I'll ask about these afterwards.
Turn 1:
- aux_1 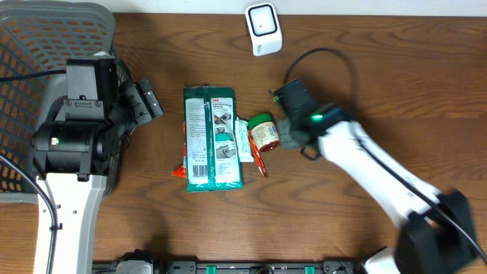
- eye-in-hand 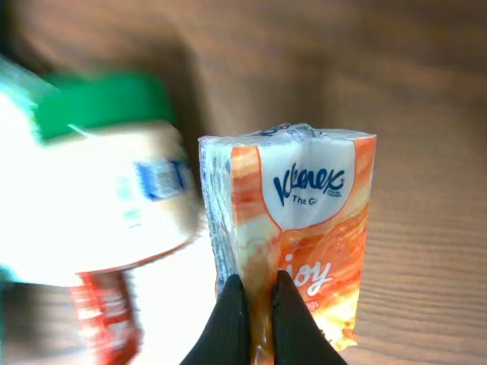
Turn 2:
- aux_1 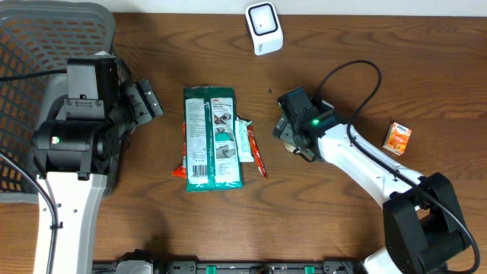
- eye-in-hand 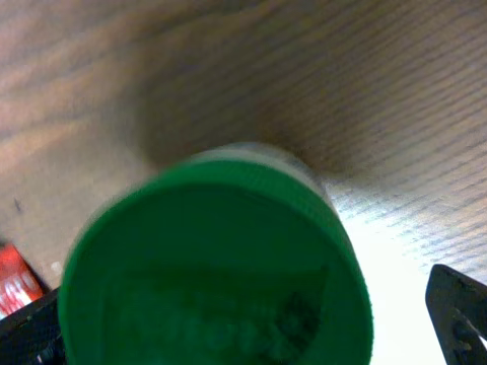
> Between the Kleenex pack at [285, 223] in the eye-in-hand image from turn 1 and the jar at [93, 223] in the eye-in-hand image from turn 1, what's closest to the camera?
the Kleenex pack
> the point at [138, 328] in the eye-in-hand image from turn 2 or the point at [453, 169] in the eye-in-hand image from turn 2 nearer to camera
the point at [138, 328] in the eye-in-hand image from turn 2
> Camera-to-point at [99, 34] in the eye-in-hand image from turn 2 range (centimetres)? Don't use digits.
fifteen centimetres
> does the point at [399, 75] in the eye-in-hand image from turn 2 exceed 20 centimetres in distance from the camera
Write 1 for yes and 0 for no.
0
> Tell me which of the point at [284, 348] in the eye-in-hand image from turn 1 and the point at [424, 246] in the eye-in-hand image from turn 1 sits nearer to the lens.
the point at [284, 348] in the eye-in-hand image from turn 1
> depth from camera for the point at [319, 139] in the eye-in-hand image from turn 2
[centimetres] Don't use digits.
fourteen centimetres
